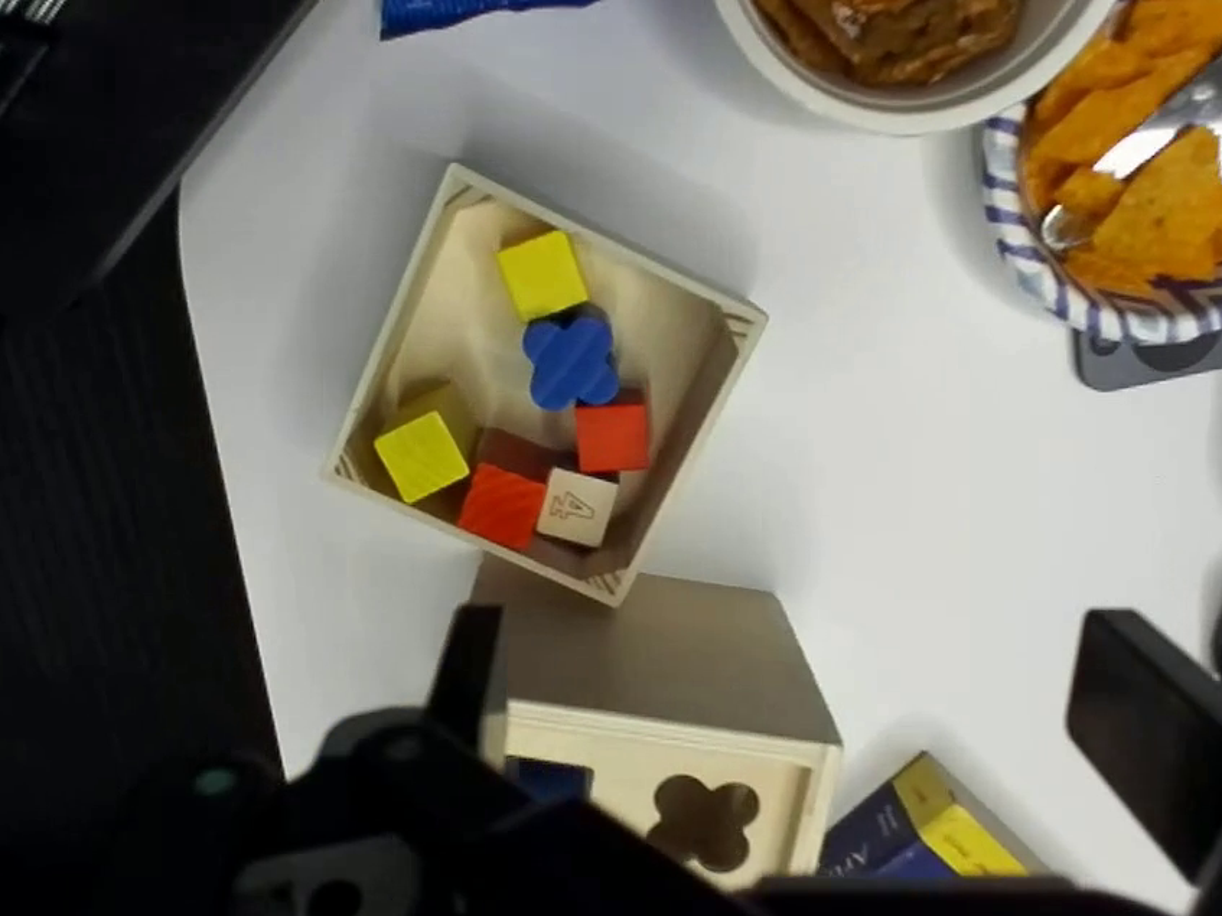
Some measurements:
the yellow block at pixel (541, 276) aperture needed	2.9 centimeters
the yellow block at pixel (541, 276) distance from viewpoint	42.2 centimeters
